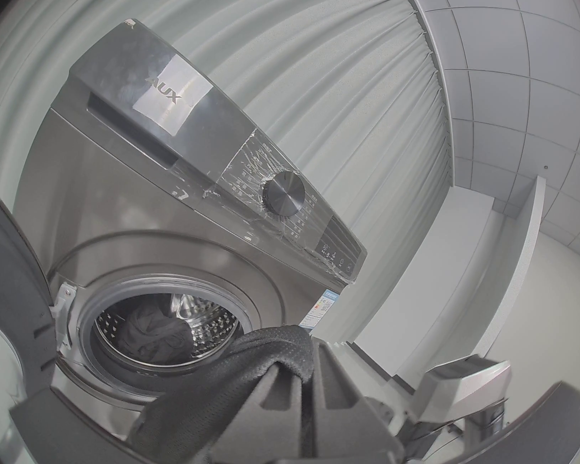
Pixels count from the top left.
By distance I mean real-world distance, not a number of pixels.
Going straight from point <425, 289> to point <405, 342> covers 0.7 meters.
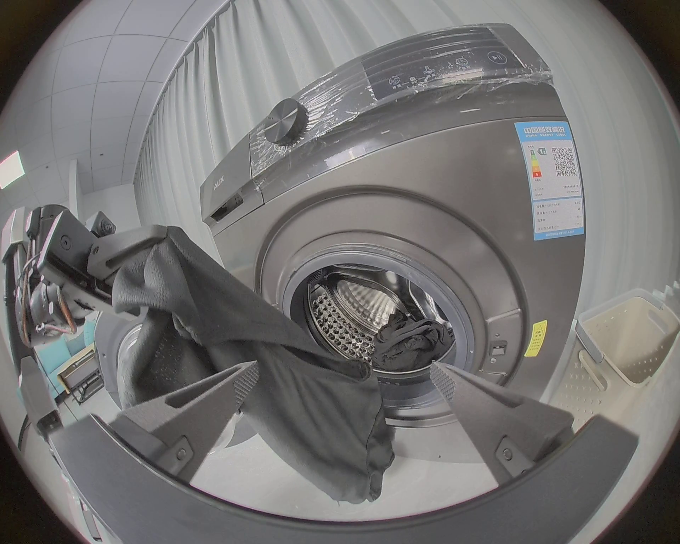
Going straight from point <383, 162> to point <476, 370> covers 0.3 meters.
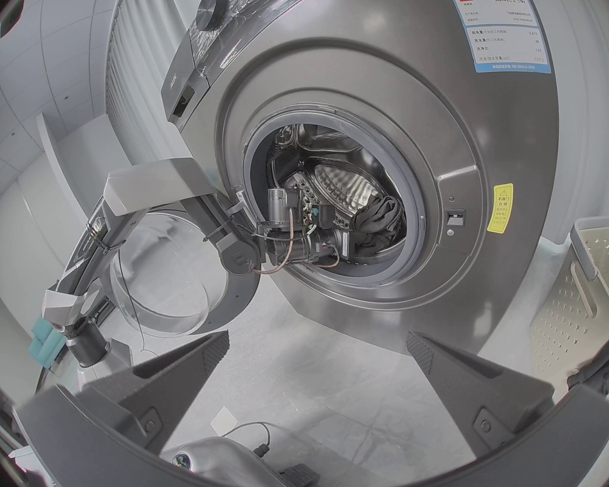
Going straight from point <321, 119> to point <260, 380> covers 0.7 meters.
